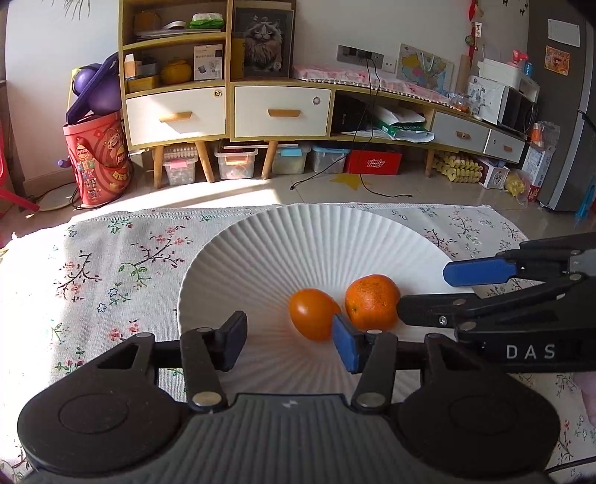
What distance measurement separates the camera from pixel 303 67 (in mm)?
971

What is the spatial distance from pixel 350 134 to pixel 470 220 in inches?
32.02

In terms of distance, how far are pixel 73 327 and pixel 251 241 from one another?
0.539 feet

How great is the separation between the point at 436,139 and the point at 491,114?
48.4cm

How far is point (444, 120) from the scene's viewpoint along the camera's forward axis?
1.062 meters

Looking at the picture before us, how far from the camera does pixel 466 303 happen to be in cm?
10.6

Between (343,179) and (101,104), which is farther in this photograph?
(343,179)

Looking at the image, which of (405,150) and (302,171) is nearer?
(302,171)

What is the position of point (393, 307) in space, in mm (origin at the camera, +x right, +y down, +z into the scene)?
(64, 33, 162)

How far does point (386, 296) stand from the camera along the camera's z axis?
0.164 m

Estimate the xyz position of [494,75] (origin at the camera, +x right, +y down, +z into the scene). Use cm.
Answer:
(115.7, -101.4, 98.9)

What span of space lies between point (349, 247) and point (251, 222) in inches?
3.37

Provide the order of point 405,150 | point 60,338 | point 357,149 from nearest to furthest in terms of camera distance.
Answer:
1. point 60,338
2. point 357,149
3. point 405,150

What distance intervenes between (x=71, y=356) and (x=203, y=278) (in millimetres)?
122

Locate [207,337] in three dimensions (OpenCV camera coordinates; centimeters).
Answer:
(-3.1, 3.1, 9.8)

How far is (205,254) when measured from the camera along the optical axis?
7.49 inches

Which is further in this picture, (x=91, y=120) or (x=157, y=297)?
(x=91, y=120)

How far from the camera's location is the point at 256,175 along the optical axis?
1.104 meters

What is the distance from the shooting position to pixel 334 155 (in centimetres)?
113.3

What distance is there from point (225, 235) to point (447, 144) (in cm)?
136.2

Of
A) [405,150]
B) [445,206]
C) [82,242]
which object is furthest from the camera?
[405,150]

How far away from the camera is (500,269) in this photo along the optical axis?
0.441 feet

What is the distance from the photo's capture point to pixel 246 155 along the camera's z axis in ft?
3.369
